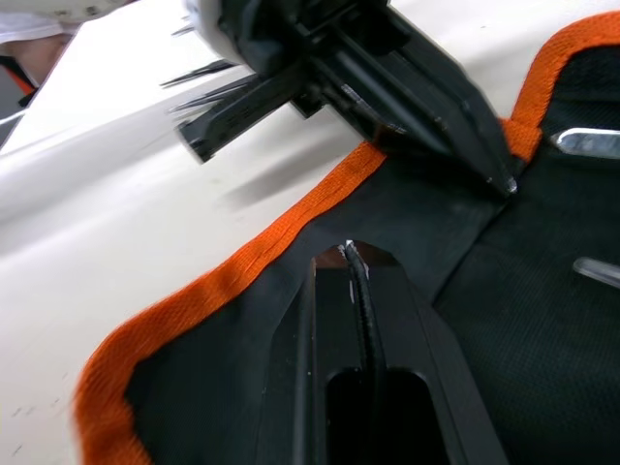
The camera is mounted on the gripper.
Next, the distance between pixel (489, 223) and pixel (600, 384).
1) 1.8 in
2) 0.7 in
3) 0.5 in
4) 1.2 in
1) 1.8 in
Tell me how much more distant pixel (173, 86) is than pixel (536, 96).
1) 2.7 in
2) 4.8 in
3) 8.6 in
2) 4.8 in
Judge whether pixel (44, 83) lies more than 21 in away from the camera.
1) No
2) Yes
1) No
